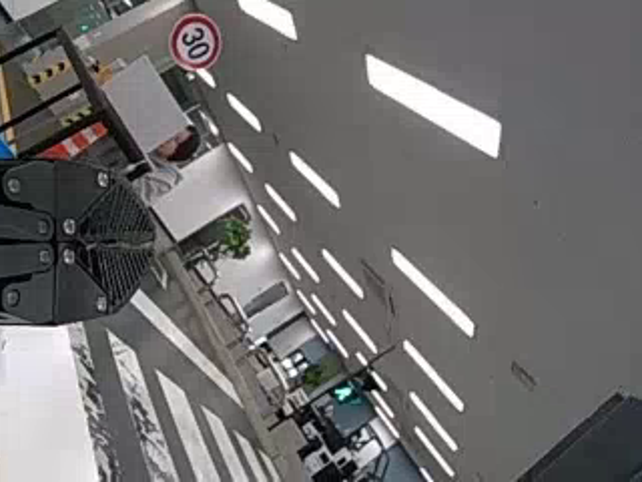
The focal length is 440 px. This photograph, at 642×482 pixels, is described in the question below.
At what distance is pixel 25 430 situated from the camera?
0.419 metres

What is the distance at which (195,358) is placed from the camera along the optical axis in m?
5.457

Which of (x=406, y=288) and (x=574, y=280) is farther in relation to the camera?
(x=406, y=288)

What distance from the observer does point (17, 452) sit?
0.389m

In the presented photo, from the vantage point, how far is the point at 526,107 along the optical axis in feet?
7.810

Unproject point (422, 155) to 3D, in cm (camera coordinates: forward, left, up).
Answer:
(349.9, -79.3, 67.5)

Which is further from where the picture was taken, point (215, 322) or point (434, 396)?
point (215, 322)

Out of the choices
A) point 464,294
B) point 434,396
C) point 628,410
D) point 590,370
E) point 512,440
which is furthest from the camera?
point 434,396

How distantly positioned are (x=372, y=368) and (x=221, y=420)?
4.238 meters

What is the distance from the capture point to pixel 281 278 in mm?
8516

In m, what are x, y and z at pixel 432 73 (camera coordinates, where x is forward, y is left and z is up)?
(2.873, -0.718, 1.091)

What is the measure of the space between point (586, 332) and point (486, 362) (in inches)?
71.79

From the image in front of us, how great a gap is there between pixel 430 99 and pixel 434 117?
12.9cm

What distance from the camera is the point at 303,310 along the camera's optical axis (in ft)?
27.998

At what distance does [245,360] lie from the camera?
809.3cm

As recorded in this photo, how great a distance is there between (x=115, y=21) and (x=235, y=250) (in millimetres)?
4277

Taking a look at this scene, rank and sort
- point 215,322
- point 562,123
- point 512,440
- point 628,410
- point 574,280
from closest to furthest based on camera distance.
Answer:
point 628,410
point 562,123
point 574,280
point 512,440
point 215,322

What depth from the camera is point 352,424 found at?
8.460 m

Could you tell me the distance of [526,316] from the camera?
351.7cm

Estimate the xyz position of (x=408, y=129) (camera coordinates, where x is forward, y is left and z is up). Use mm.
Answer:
(3464, -677, 875)

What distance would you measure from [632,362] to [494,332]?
140.3cm

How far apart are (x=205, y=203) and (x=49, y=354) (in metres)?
7.858

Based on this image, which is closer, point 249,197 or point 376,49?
point 376,49
